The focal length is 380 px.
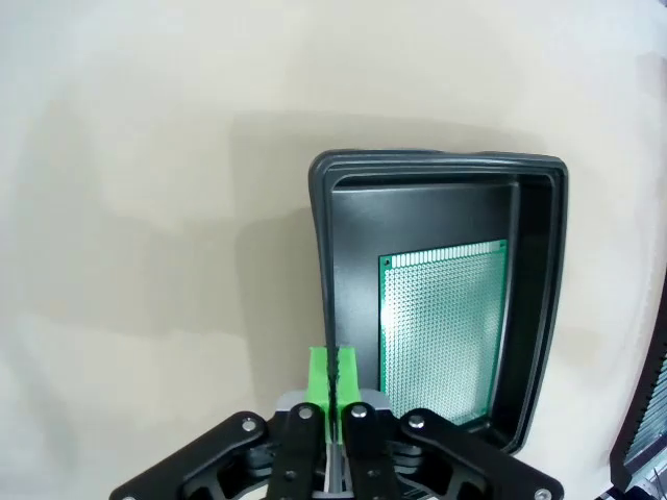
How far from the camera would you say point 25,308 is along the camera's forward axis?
143 millimetres

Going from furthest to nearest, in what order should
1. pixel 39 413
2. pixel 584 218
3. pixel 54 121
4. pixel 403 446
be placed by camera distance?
pixel 584 218, pixel 39 413, pixel 54 121, pixel 403 446

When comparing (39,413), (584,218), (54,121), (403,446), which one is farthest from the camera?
(584,218)

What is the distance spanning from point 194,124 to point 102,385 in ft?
0.46

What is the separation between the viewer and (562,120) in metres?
0.19

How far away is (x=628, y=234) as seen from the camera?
227mm

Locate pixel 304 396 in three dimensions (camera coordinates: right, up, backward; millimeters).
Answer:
(-10, -48, -121)

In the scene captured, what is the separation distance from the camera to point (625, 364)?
26.6cm

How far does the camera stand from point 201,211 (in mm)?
157

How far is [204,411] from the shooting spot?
0.585 feet

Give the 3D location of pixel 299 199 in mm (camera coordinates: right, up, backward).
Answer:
(-15, 25, -166)

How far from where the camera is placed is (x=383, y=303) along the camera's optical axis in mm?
170

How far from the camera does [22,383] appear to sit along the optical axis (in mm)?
149

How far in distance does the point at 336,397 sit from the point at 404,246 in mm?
75

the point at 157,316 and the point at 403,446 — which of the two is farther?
the point at 157,316

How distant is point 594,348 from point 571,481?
0.19 m

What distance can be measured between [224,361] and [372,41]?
0.558ft

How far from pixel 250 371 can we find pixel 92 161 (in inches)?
4.96

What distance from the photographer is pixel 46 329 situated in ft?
0.49

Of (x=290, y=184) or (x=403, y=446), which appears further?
(x=290, y=184)

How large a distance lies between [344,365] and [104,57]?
0.552 feet

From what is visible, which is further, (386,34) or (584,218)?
(584,218)

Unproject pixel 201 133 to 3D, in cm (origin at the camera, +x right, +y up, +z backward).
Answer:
(-5.7, 5.2, -14.9)
